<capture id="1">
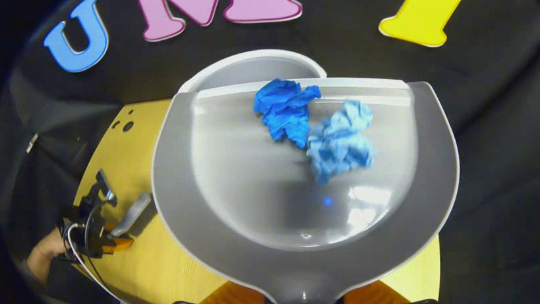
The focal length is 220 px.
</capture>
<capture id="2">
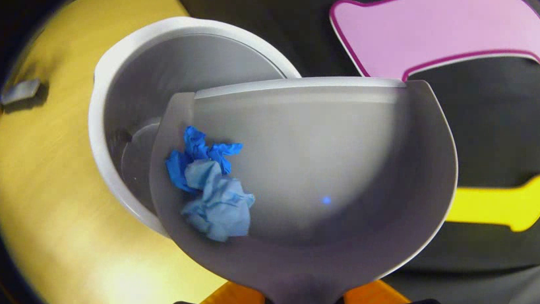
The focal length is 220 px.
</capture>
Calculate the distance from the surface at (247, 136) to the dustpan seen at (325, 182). approximately 7.1cm
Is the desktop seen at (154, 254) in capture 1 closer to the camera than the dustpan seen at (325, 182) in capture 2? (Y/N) N
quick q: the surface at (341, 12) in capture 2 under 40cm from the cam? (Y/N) Y
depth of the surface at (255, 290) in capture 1 approximately 8.5cm
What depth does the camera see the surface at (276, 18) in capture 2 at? approximately 27.5cm
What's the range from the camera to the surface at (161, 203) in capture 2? approximately 12.1cm
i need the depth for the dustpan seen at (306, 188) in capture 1 approximately 13.8cm
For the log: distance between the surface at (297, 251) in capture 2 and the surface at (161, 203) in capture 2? approximately 9.8cm
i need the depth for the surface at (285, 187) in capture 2 approximately 15.2cm
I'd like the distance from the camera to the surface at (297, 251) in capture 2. approximately 12.9cm
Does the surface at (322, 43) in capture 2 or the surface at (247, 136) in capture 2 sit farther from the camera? the surface at (322, 43) in capture 2
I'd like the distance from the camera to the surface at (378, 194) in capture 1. approximately 12.7cm
